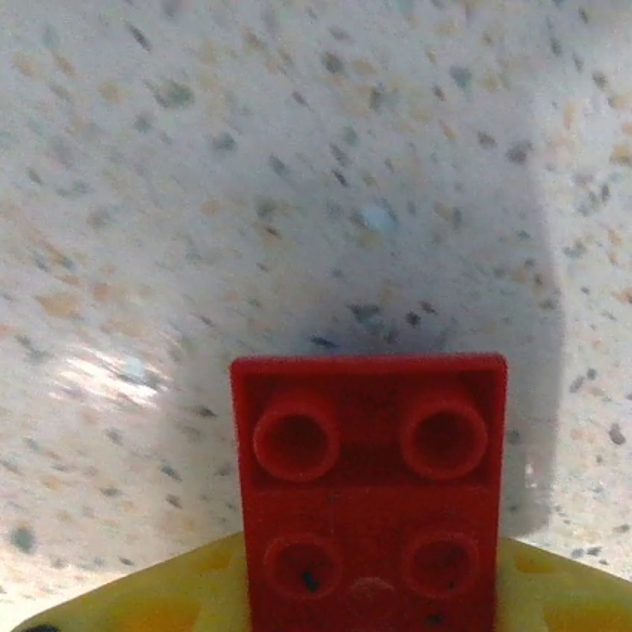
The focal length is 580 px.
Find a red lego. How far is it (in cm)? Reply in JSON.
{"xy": [372, 454], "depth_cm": 7.1}
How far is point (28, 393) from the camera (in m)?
0.085
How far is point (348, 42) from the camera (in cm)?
7.2
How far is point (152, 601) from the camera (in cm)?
7.0
